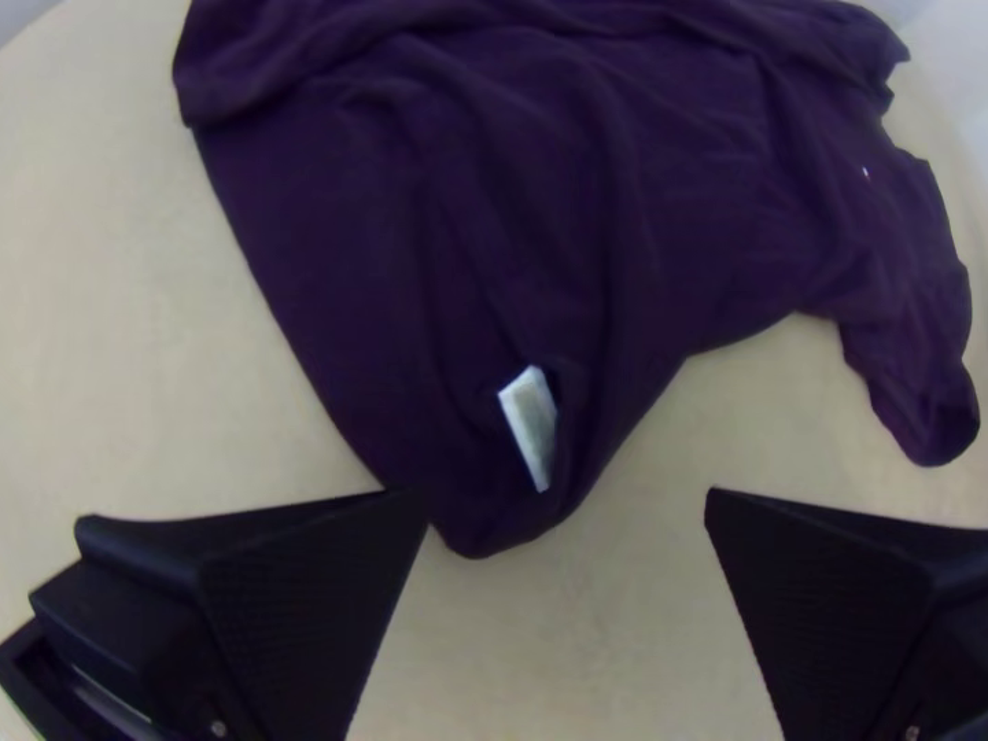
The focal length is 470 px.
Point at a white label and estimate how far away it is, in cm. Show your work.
Position in the image: (530, 424)
Edges: (517, 377), (552, 471)
Size in the image = √((552 - 517)² + (471 - 377)²) = 100 px
Real size ≈ 3.7 cm
Distance = focal length × real size / size in the image = 470 × 3.7 / 100 = 17.4 cm
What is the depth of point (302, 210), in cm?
15.9
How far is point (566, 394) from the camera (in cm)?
17.6
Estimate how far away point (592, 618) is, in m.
0.178
